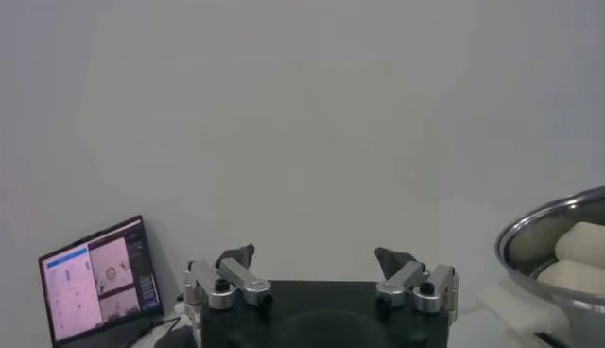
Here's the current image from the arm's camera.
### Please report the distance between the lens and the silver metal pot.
About 42.8 centimetres from the camera.

